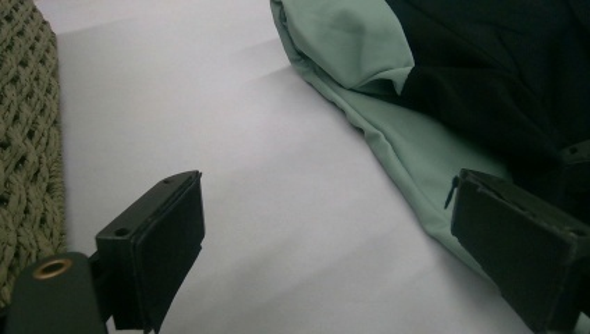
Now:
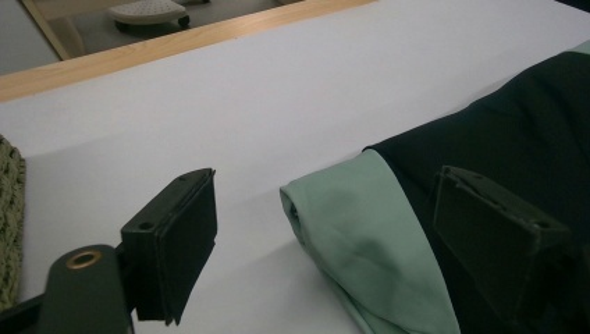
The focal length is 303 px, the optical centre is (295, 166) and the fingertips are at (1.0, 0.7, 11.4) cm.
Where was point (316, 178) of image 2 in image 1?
out of view
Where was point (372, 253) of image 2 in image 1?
[343, 23]
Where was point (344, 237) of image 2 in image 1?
[320, 18]
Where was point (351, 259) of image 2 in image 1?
[327, 33]
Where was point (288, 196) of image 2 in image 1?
[278, 2]
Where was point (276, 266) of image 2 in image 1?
[268, 84]
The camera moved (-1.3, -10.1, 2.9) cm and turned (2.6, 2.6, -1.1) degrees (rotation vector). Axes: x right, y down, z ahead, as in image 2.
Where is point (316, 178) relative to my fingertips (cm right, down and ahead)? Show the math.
In image 1: out of view, so can't triangulate
Depth by eye ≈ 14.7 cm
Right of the camera = (x - centre x) * depth / focal length = (316 - 295) * 14.7 / 303 = 1.0 cm
Down from the camera = (y - centre y) * depth / focal length = (178 - 166) * 14.7 / 303 = 0.6 cm
Offset = (right, down, depth) - fingertips = (1.0, 0.6, 14.7) - (1.0, 0.7, 11.4) = (0.0, -0.1, 3.3) cm
Would the fingertips close on that exact spot? no
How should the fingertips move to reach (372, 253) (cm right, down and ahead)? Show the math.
In image 1: (343, 23)
Lens distortion: small
With the camera's turn undone = (343, 23) rotated by (-2.6, -2.6, 1.1) degrees = (331, 41)
Parallax in y = 41 - 253 = -212 px
Pixels from centre = 41 - 166 = -125 px
Depth = (focal length * move down - pixels from centre * move ahead) / parallax = (303 * (-10.1) - (-125) * 2.9) / (-212) = (-3060.3 - (-362.5)) / (-212) = -2697.8 / (-212) = 12.7 cm
Right of the camera = (x - centre x) * depth / focal length = (372 - 295) * 12.7 / 303 = 3.2 cm
Down from the camera = (y - centre y) * depth / focal length = (253 - 166) * 12.7 / 303 = 3.6 cm
Offset = (right, down, depth) - fingertips = (3.2, 3.6, 12.7) - (1.0, 0.7, 11.4) = (2.2, 2.9, 1.3) cm
Would the fingertips close on that exact spot? no
